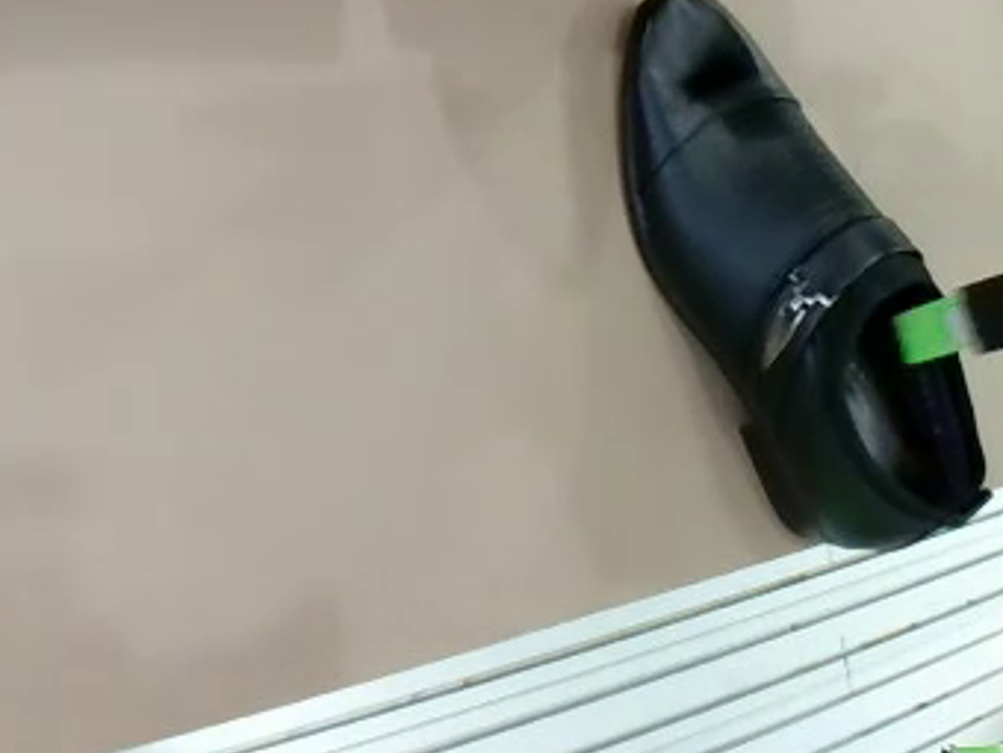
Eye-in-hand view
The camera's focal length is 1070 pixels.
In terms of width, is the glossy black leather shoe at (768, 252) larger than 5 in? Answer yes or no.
No.
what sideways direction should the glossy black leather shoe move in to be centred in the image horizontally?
Left.
